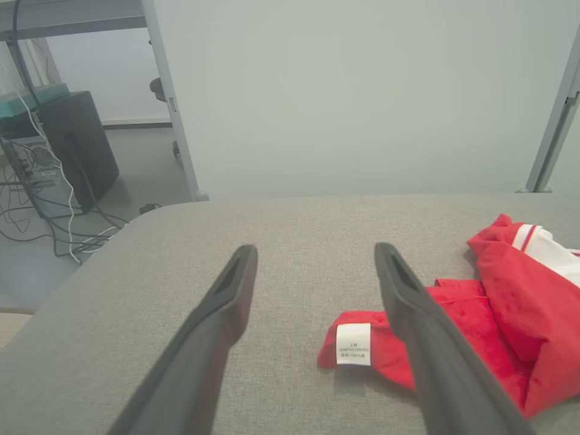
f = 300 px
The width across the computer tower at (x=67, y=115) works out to 45.9 centimetres.
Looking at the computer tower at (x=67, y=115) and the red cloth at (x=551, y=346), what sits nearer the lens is the red cloth.
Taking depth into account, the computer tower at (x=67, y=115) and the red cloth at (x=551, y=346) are 174.0 centimetres apart.
